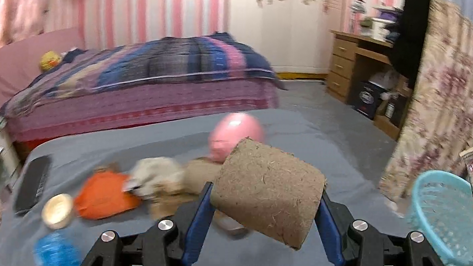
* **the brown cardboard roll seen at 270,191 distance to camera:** 10.4 cm
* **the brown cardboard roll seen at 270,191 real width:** 5.6 cm
